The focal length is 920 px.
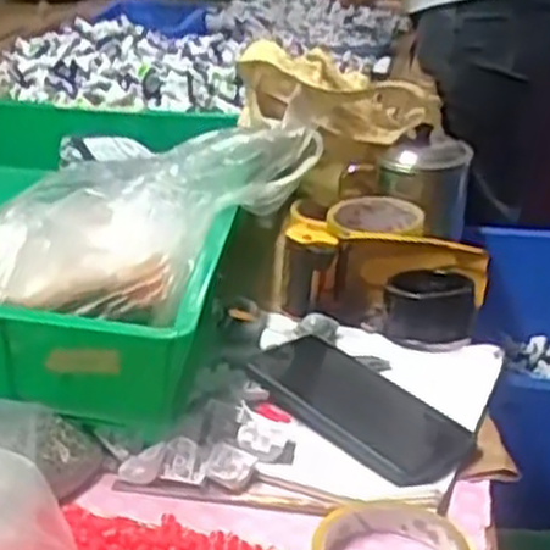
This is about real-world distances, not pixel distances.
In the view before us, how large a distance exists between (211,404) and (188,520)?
0.105m

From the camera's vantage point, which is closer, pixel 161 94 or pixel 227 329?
pixel 227 329

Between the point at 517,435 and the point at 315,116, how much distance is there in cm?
42.8

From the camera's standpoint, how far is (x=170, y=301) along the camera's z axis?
74.0 centimetres

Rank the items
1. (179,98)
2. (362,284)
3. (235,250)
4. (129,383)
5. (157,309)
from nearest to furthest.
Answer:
1. (129,383)
2. (157,309)
3. (362,284)
4. (235,250)
5. (179,98)

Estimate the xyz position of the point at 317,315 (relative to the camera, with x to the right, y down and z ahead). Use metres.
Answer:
(0.035, 0.034, 0.777)

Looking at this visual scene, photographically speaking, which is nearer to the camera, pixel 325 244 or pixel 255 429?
pixel 255 429

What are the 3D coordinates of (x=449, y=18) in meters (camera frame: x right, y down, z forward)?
(0.312, -0.458, 1.762)

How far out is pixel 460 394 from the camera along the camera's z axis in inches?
30.42

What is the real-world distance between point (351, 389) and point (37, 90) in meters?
0.864

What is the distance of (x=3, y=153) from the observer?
1.199 metres

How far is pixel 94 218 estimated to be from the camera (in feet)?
2.770

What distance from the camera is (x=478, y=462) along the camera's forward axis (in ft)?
2.080

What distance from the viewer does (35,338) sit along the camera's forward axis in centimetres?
60.9

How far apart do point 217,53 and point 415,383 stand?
2.730 ft

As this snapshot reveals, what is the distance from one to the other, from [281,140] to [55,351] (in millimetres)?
304

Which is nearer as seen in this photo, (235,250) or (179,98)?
(235,250)

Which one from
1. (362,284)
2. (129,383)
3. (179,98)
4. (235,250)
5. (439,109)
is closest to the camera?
(129,383)

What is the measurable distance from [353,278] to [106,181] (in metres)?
0.280

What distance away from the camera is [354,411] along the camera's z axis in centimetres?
68.6

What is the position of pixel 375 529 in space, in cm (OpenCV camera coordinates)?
(6.3, 15.9, 56.5)

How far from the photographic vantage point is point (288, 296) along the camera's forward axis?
2.659 ft

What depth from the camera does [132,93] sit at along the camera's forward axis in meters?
1.312
